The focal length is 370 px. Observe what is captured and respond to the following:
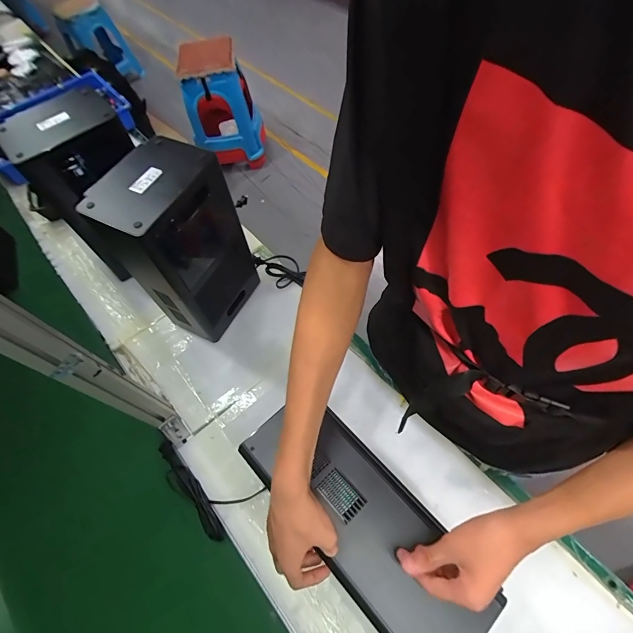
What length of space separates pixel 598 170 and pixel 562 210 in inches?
1.15

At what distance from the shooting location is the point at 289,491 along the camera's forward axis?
1.260 ft

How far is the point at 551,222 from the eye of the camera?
8.76 inches

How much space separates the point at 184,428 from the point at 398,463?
1.391 feet

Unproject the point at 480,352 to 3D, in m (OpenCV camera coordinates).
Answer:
(0.164, 0.036, 0.367)

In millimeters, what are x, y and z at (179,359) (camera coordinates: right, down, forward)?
(-304, 96, 809)

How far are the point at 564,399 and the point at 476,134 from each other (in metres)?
0.26

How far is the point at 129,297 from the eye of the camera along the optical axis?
33.68 inches

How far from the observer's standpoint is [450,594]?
372mm

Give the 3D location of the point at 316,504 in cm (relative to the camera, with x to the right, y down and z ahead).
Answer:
(0.0, 20.1, 39.0)

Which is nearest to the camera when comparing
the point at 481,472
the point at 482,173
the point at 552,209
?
the point at 552,209

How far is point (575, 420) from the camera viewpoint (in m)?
0.37

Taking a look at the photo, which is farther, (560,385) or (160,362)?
(160,362)

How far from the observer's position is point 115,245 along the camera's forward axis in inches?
22.60

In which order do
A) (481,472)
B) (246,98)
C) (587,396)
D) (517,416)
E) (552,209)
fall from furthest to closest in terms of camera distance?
(246,98), (481,472), (517,416), (587,396), (552,209)

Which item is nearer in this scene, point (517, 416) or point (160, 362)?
point (517, 416)

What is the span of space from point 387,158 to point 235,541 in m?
0.65

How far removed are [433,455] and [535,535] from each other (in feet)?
1.13

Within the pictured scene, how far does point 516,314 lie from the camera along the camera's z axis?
0.967 feet

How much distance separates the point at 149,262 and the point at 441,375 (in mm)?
451

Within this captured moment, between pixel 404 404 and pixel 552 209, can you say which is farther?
pixel 404 404

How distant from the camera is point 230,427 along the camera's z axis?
73.0 cm

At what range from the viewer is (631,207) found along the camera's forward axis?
18.4 cm
